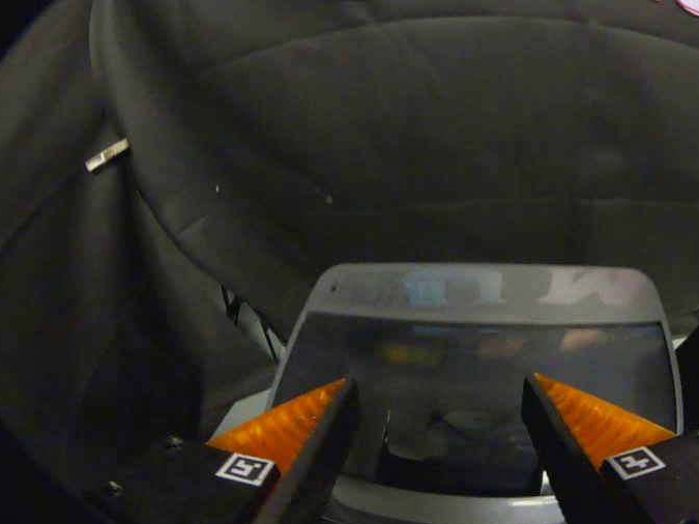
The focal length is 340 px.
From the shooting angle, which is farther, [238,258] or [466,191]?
[238,258]

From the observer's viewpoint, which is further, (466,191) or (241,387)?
(241,387)

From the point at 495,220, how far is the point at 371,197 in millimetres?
236

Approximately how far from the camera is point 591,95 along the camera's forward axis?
0.362 meters

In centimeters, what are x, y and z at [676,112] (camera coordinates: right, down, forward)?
(51.4, -29.5, 30.5)

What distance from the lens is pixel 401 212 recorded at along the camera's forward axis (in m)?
0.625

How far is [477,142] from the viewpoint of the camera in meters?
0.485

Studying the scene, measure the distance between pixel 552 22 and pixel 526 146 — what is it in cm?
24.8

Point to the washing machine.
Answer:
[473,489]

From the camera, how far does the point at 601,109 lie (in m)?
0.370

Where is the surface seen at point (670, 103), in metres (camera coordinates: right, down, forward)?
(0.494, -0.308, 0.300)

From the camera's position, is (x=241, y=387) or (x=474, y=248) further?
(x=241, y=387)

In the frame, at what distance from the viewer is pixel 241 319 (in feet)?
3.778

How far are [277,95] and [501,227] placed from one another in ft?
1.631

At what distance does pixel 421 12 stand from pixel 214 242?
701 mm

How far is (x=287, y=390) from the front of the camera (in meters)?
0.310

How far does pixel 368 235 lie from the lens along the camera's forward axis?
687 mm

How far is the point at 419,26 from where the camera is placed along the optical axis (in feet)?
1.237
